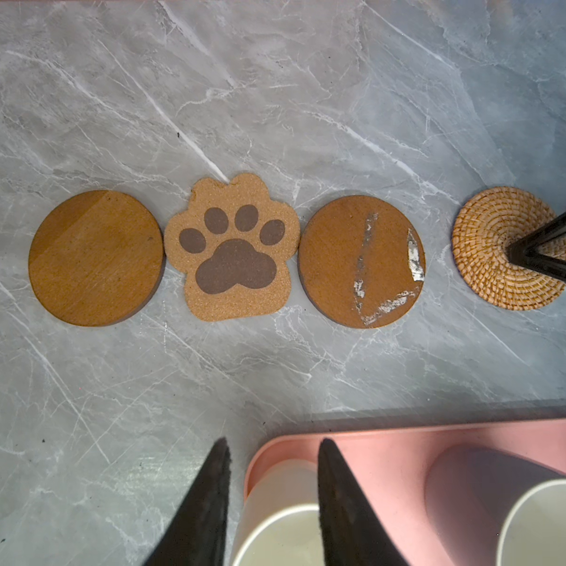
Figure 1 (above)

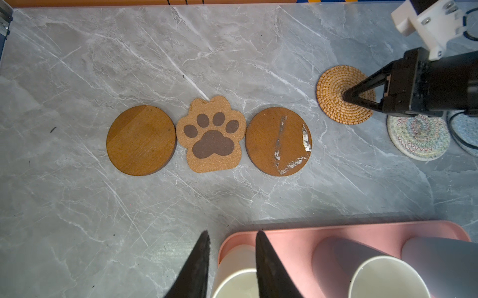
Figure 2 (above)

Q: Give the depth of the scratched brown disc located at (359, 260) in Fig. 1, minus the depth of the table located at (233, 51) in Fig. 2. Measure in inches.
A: -1.8 inches.
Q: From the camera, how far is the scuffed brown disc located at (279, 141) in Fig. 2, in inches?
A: Approximately 10.8 inches.
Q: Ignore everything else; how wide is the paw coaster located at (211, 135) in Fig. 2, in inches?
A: Approximately 4.5 inches.
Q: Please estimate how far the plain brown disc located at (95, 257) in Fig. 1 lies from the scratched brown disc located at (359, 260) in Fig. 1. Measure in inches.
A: Approximately 8.7 inches.
